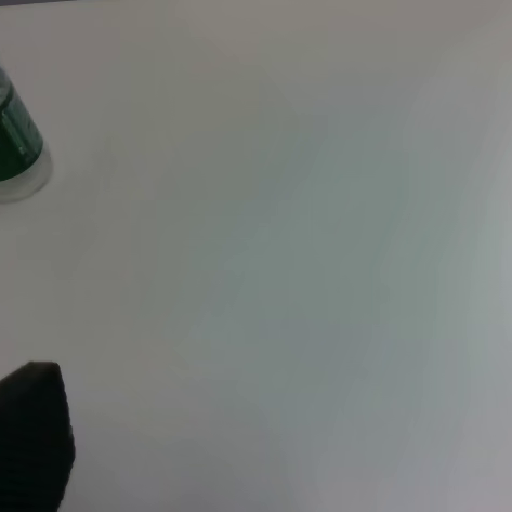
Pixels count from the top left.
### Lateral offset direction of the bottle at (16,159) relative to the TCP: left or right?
I'd say left.

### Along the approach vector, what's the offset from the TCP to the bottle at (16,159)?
About 10.2 in, forward only.

